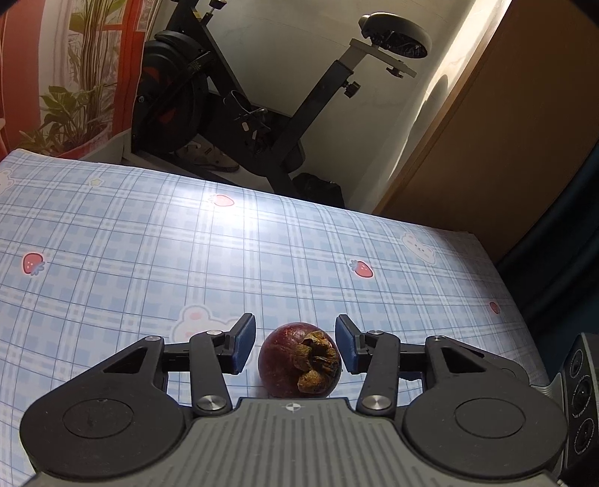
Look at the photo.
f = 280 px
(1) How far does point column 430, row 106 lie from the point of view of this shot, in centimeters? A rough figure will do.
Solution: 56
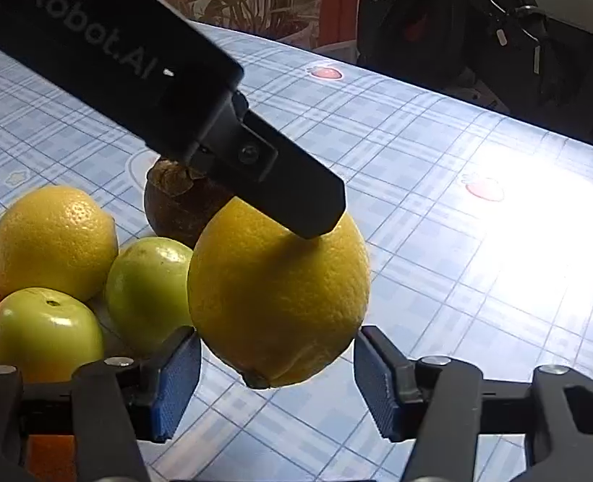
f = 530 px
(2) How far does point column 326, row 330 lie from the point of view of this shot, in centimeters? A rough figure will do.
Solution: 13
